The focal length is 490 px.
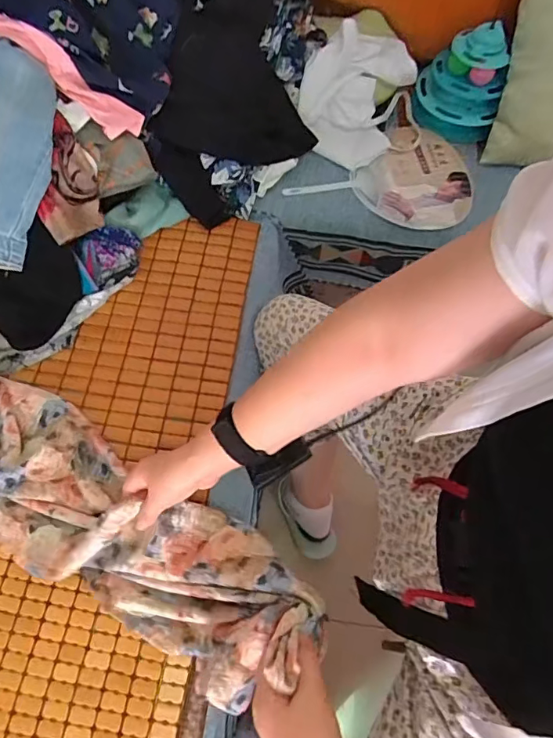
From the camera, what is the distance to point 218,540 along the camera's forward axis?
55.1 centimetres

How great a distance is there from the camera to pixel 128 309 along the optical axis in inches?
29.17

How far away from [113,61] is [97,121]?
0.11 m

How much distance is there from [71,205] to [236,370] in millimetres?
311

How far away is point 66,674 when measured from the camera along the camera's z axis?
0.53m

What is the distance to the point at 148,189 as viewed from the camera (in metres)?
0.78

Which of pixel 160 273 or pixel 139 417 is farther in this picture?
pixel 160 273

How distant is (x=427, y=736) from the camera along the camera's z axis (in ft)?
1.49

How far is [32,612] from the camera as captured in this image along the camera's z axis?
1.811 ft

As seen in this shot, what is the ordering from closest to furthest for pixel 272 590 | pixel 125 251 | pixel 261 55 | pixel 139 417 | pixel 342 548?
pixel 272 590 → pixel 139 417 → pixel 125 251 → pixel 261 55 → pixel 342 548

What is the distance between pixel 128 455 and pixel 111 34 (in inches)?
24.46

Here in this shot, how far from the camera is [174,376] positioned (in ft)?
2.29

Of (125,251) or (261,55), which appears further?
(261,55)

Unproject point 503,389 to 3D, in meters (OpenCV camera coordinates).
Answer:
(0.137, 0.013, 0.300)

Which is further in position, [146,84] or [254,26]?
[254,26]

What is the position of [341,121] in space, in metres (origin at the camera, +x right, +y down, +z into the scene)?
(0.119, -0.458, 0.912)

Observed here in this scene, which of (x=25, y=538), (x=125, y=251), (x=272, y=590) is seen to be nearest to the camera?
(x=272, y=590)

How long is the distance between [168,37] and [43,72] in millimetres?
216

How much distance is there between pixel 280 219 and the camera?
0.86 metres

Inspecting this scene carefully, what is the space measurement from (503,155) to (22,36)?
32.04 inches

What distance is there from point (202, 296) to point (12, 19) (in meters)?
0.44

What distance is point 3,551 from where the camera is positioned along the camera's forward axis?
57.3cm

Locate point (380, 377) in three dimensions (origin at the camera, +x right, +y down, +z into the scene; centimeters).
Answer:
(8.4, 0.7, 39.8)
